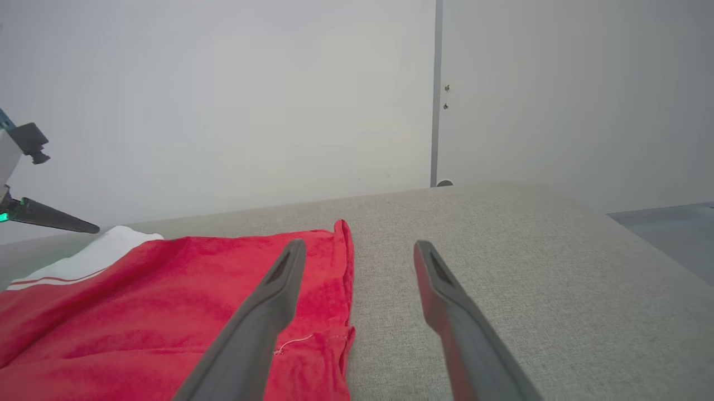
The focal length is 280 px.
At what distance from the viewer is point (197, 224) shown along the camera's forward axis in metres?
0.41

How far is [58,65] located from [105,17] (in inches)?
5.49

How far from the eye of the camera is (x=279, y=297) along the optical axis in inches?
3.13

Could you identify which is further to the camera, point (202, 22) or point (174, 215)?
point (174, 215)

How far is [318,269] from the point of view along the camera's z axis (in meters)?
0.28

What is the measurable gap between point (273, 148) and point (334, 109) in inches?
6.18

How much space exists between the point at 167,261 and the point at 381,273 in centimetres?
23.7

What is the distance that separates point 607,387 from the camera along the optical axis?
167 mm

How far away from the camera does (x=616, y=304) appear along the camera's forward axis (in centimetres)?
21.8

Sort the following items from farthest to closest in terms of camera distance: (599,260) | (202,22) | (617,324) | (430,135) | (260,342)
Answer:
(430,135) > (202,22) > (599,260) > (617,324) > (260,342)

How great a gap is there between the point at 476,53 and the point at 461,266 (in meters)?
0.46

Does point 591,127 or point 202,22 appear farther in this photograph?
point 591,127

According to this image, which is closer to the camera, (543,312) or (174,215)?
(543,312)

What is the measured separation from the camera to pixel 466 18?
1.648 ft

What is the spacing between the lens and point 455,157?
63.2 centimetres

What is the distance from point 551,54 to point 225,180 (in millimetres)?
734

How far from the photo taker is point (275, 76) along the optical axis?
1.740ft

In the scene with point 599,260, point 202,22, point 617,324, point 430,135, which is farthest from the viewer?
point 430,135

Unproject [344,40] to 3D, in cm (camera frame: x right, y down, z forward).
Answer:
(-2.2, -29.4, 50.9)

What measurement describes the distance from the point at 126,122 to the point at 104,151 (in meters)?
0.09

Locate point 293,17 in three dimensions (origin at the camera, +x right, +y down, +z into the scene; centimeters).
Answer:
(-11.2, -32.4, 48.8)

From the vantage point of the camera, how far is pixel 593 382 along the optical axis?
0.17 meters

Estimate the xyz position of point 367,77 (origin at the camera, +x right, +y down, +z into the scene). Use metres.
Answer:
(0.022, -0.238, 0.541)
